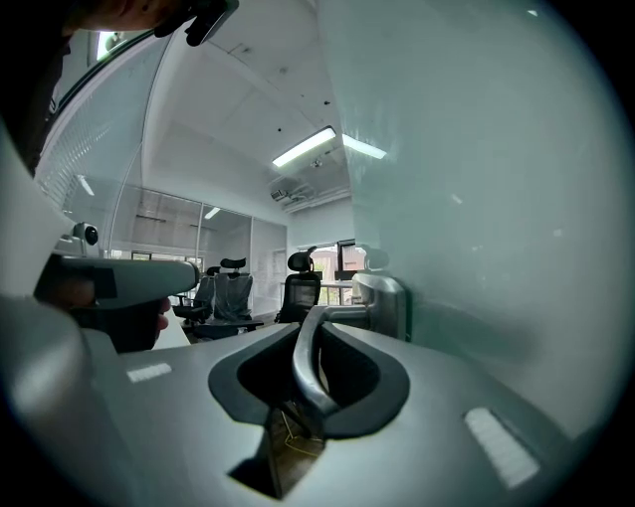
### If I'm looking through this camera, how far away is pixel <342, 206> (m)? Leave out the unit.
3.80

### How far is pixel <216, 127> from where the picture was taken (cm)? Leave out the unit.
207

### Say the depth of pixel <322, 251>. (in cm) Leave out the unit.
428

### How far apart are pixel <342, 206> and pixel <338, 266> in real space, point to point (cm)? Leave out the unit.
161

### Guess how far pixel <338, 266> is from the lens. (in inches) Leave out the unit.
157

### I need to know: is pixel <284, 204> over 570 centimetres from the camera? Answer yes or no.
No

